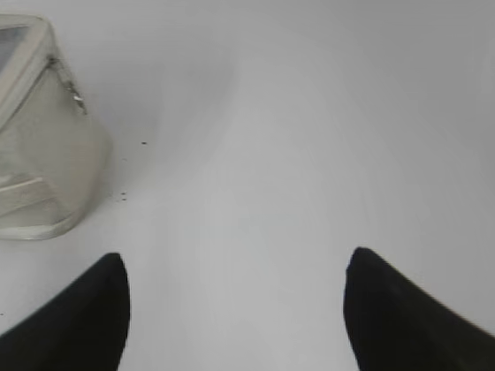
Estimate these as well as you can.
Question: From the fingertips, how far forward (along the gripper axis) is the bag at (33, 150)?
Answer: 22.3 cm.

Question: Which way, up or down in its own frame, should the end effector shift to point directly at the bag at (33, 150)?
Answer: Down.

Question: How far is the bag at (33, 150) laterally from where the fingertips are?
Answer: Left: 15.3 cm.

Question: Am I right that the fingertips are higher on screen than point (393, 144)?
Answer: No.

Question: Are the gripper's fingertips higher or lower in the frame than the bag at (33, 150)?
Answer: Lower.

